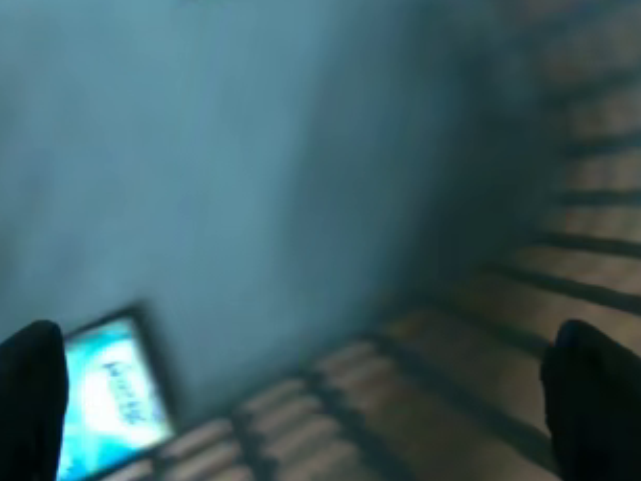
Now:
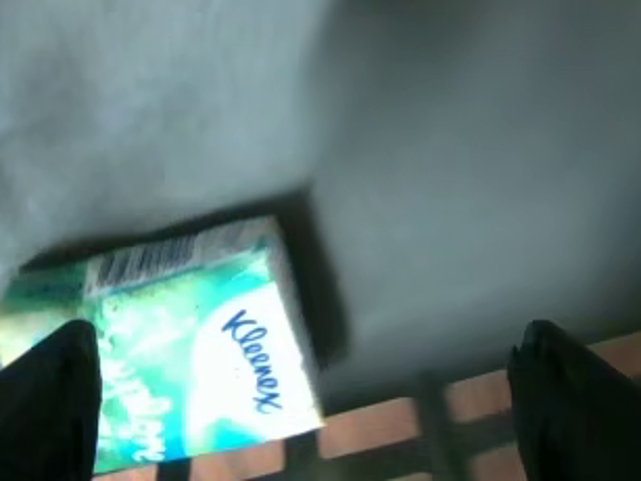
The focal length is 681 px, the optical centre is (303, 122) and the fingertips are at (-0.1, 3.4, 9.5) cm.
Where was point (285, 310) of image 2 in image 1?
[142, 369]
